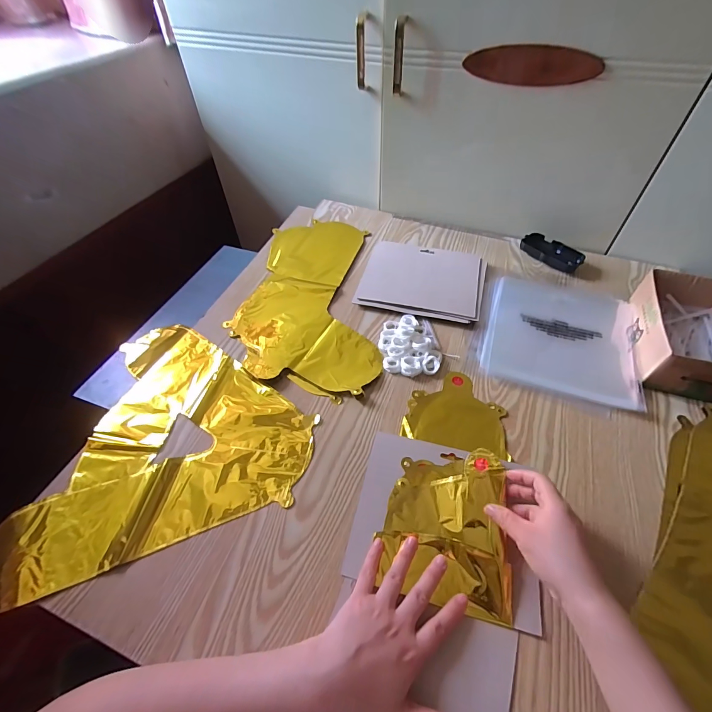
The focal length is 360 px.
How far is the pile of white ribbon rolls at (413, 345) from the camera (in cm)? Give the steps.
Opposite edges: (377, 345), (438, 345)
Actual span ~ 9.1 cm
Apparent span = 438 - 377 = 61 px
Depth = focal length * actual span / apparent span = 360 * 9.1 / 61 = 53.7 cm
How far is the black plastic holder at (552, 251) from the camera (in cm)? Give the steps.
Opposite edges: (522, 238), (579, 266)
Actual span ~ 11.8 cm
Apparent span = sqrt((579 - 522)**2 + (266 - 238)**2) = 64 px
Depth = focal length * actual span / apparent span = 360 * 11.8 / 64 = 66.4 cm
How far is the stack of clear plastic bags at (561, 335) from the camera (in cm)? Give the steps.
Opposite edges: (478, 359), (644, 396)
Actual span ~ 26.4 cm
Apparent span = sqrt((644 - 478)**2 + (396 - 359)**2) = 170 px
Depth = focal length * actual span / apparent span = 360 * 26.4 / 170 = 55.9 cm
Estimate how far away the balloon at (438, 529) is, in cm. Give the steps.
Opposite edges: (481, 449), (481, 620)
Actual span ~ 18.5 cm
Apparent span = 620 - 449 = 171 px
Depth = focal length * actual span / apparent span = 360 * 18.5 / 171 = 38.9 cm
